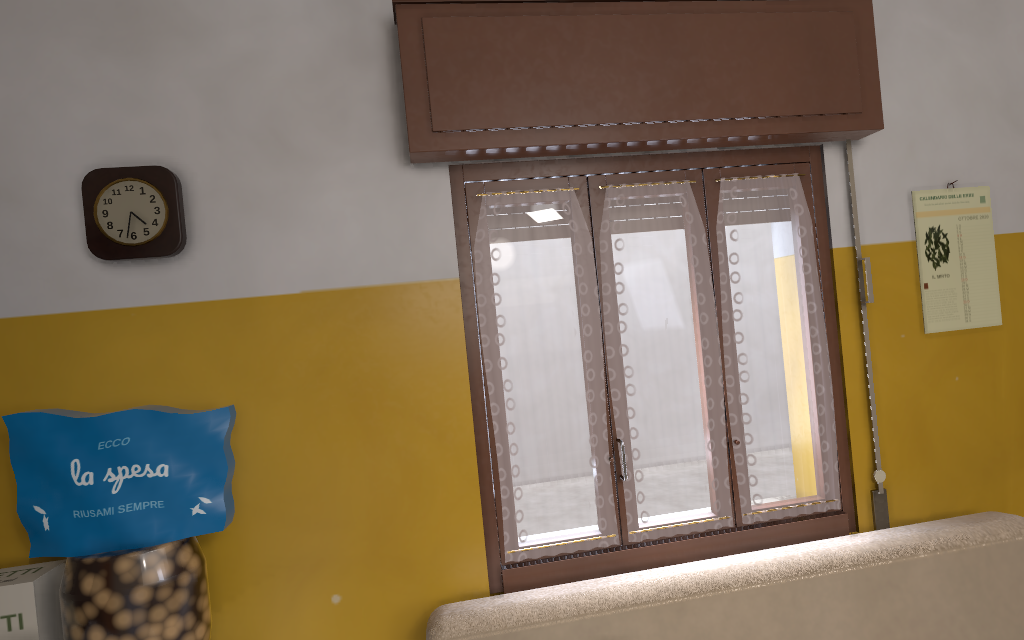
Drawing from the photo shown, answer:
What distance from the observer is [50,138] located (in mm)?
1427

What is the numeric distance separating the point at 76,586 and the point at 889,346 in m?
2.267

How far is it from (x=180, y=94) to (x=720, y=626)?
1.985 metres

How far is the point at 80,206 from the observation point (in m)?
1.435

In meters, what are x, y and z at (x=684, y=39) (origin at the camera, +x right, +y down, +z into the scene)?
(0.484, -0.787, 1.567)

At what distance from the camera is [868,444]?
176.6 cm

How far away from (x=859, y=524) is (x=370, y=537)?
1501 millimetres

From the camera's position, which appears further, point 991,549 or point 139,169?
point 991,549

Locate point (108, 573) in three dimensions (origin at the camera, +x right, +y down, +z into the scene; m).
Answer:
(-0.863, 0.542, 1.194)

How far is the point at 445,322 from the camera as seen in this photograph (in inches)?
61.86

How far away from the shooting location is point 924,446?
1796 millimetres

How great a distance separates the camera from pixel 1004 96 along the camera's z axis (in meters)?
1.855

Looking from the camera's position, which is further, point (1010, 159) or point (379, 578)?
point (1010, 159)

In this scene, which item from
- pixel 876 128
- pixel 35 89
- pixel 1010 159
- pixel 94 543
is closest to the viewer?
pixel 94 543

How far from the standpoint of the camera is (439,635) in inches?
53.73

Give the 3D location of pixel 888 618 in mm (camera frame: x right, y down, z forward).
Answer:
(1019, 808, 1511)

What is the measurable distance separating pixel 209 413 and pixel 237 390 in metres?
0.179

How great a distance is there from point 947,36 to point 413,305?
193.4 cm

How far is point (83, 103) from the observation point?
4.721ft

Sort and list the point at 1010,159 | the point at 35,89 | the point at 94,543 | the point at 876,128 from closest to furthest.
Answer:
the point at 94,543
the point at 35,89
the point at 876,128
the point at 1010,159

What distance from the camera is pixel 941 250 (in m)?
1.805

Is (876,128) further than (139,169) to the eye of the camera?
Yes

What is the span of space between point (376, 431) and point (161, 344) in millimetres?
601
